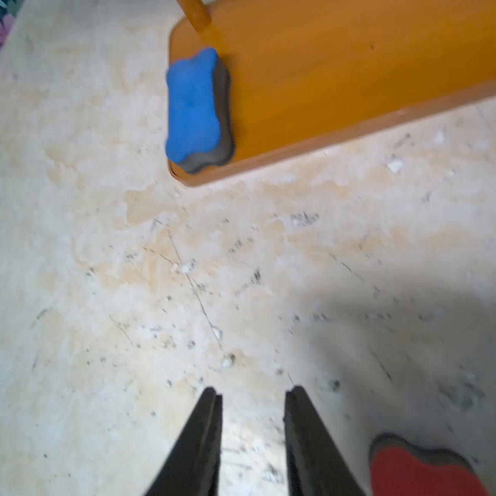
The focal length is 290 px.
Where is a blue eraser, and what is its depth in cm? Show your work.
Pixel: (201, 142)
Edges: (194, 56), (201, 169)
Apparent size = √((201 - 194)² + (169 - 56)²) = 113 px
True size ≈ 6.7 cm
Depth = focal length × true size / apparent size = 290 × 6.7 / 113 = 17.2 cm
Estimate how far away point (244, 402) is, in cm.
14.7
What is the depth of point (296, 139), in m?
0.16
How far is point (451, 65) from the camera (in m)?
0.14
